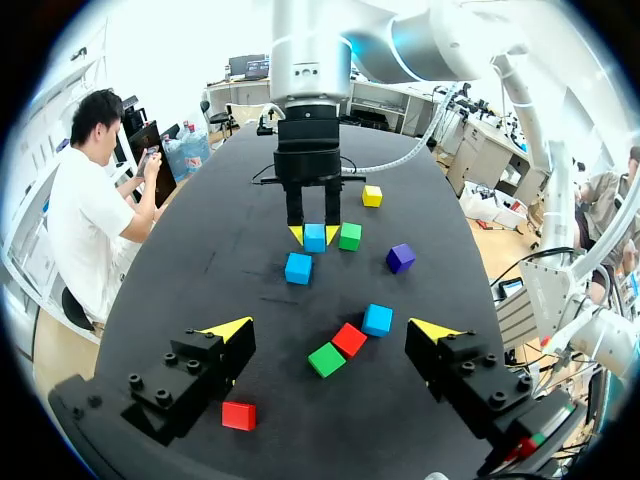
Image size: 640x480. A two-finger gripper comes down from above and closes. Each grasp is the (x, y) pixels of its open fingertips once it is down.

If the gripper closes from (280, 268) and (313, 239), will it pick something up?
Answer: No

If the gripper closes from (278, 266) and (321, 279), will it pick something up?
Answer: Yes

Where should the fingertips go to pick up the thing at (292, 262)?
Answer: [[281, 269], [317, 276]]

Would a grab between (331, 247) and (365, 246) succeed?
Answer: Yes

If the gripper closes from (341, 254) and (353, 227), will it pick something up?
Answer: Yes

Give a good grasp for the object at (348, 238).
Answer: [[333, 237], [364, 243]]

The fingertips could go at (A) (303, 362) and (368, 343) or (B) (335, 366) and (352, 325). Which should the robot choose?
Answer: A

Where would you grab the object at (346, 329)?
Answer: [[321, 338], [352, 368]]

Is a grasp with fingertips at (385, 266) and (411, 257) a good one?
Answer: Yes

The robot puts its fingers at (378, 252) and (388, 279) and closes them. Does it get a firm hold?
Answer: No

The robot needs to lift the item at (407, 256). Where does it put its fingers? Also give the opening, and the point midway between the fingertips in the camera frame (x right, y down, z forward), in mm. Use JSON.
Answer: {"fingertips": [[387, 251], [398, 276]], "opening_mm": 49, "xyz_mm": [99, 30, 317]}

